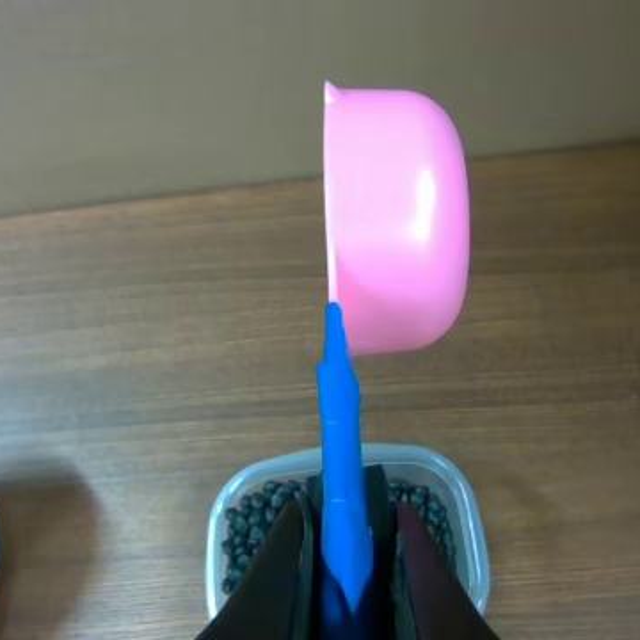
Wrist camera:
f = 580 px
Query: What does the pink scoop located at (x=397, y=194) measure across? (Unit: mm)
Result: 33 mm.
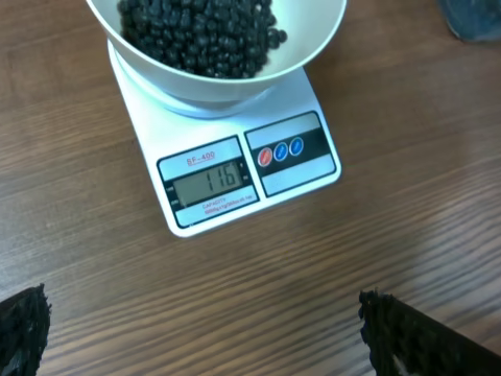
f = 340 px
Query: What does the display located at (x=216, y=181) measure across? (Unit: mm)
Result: 22 mm.
